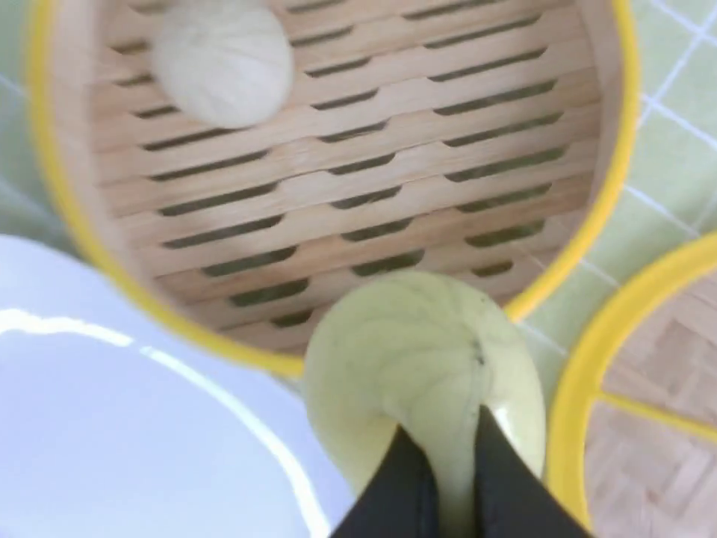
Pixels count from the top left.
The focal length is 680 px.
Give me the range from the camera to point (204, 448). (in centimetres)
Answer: It's 30.2cm away.
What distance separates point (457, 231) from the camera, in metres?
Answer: 0.277m or so.
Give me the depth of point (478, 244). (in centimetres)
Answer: About 27.6cm.
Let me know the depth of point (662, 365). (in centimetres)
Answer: Maybe 27.1cm.
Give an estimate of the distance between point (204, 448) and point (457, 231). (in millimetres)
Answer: 145mm or so.
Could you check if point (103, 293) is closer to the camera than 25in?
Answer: Yes.
